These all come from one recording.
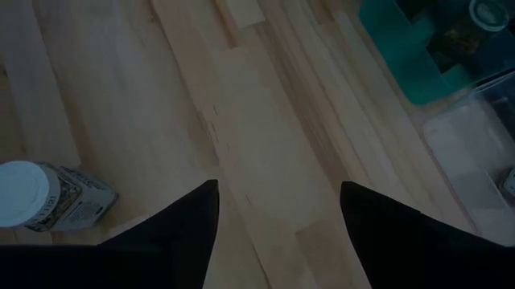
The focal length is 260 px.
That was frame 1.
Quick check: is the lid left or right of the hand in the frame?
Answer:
Left
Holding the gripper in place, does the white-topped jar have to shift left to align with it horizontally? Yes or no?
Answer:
No
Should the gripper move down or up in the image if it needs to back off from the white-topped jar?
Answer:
Up
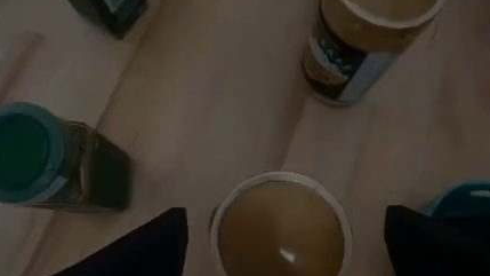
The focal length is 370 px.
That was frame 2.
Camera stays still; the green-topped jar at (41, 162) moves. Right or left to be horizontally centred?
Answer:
Right
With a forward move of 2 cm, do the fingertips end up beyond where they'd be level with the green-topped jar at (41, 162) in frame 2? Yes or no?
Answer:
No
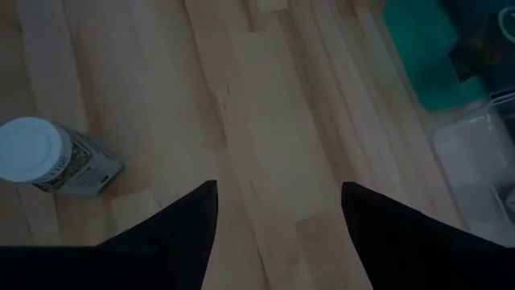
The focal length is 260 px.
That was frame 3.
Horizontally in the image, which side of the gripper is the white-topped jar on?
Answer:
Left
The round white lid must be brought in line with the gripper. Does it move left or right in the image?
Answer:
Right
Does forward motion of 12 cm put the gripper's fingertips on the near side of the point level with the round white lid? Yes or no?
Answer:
No
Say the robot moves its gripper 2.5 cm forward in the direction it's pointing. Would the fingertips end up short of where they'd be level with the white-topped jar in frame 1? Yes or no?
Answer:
Yes
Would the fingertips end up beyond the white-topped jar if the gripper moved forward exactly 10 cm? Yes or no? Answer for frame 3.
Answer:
Yes
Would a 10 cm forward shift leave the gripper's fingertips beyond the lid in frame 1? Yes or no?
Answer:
Yes
